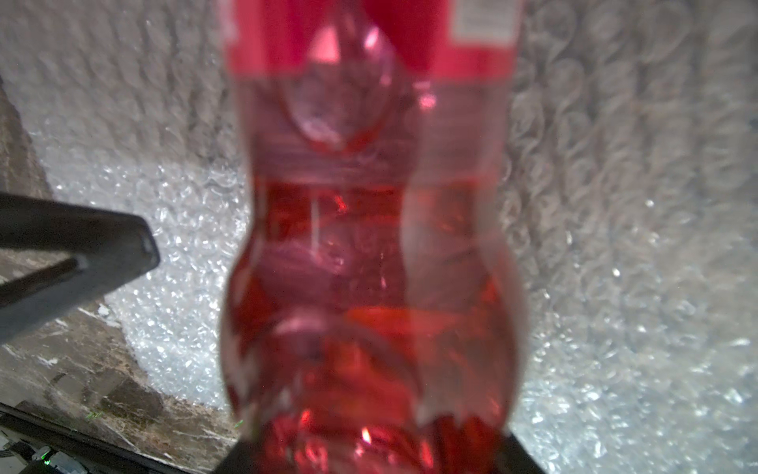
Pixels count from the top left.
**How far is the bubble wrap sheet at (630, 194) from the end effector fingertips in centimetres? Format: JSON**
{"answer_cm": 9.3}

